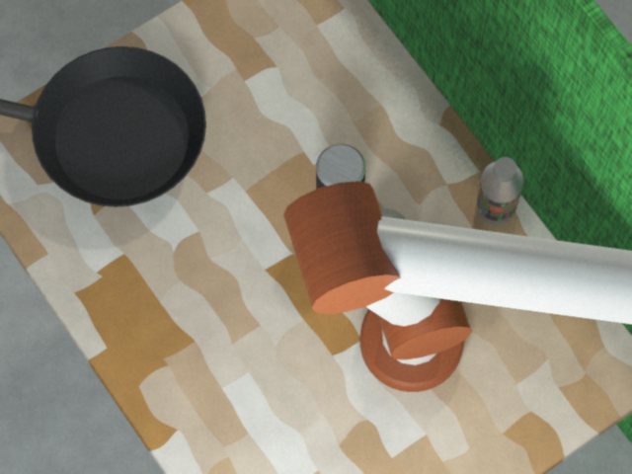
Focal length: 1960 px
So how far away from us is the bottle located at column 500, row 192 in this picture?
Maybe 2.58 metres.
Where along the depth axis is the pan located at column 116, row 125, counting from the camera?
It's about 2.73 metres away.
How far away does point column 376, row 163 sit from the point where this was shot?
Maybe 2.71 metres.
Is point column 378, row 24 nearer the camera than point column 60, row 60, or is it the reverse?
Point column 378, row 24 is in front.
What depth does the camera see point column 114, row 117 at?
The camera is 2.73 metres from point column 114, row 117.
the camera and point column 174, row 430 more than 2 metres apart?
yes
